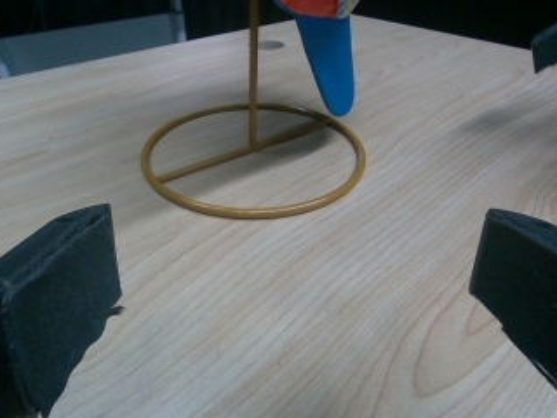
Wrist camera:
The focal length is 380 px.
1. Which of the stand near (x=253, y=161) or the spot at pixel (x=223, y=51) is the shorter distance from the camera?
The stand near (x=253, y=161).
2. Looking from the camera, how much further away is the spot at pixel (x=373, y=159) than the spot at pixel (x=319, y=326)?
Around 4.4 inches.
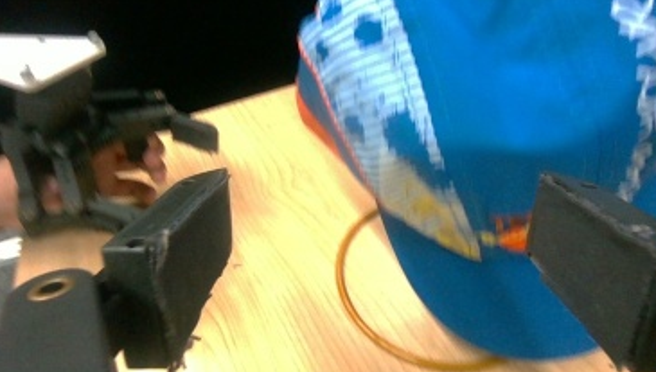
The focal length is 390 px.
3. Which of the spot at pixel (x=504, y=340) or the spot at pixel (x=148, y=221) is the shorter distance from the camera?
The spot at pixel (x=148, y=221).
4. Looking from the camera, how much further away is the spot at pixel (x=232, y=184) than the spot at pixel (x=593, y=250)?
Around 13.0 inches.
